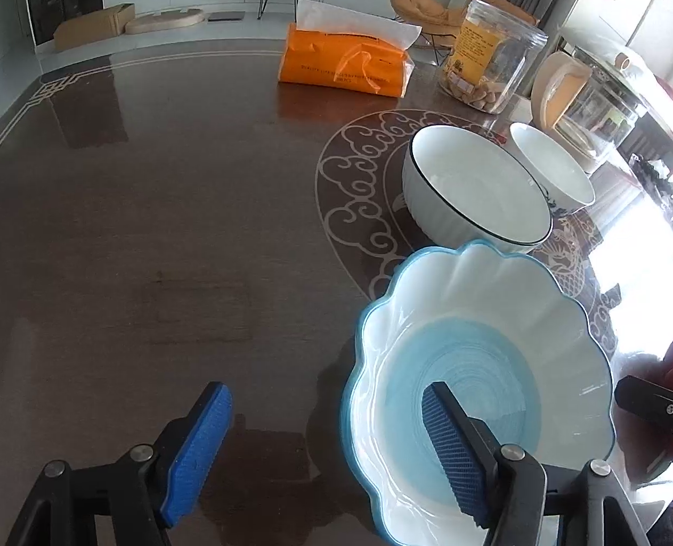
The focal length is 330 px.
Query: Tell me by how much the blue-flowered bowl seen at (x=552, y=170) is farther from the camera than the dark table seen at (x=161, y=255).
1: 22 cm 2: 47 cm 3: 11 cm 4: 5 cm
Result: 3: 11 cm
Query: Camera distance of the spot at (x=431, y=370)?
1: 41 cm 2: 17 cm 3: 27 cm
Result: 2: 17 cm
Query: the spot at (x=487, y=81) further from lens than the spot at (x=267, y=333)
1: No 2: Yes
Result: 2: Yes
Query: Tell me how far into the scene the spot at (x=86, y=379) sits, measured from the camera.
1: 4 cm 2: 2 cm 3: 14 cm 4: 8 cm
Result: 3: 14 cm
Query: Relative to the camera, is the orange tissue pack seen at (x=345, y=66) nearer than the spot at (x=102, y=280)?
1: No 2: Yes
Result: 1: No
